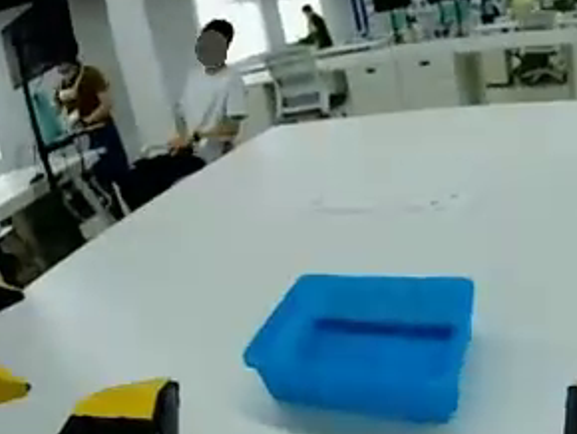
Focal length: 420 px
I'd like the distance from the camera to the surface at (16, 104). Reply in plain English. Relative to the camera, the surface at (16, 104) sits at a depth of 3.679 meters.
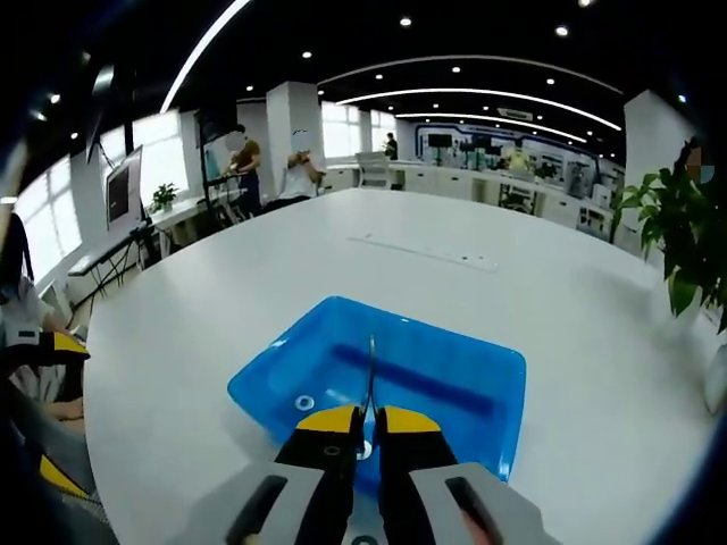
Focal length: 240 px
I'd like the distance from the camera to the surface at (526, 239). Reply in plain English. Relative to the camera, the surface at (526, 239) sits at a depth of 0.484 meters.
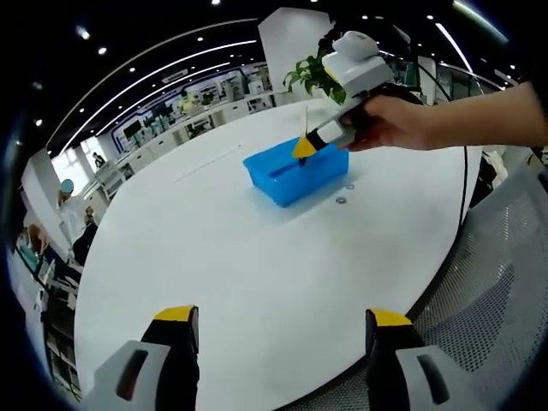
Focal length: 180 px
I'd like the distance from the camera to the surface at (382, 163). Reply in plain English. Relative to the camera, the surface at (382, 163) sits at a depth of 0.325 meters.
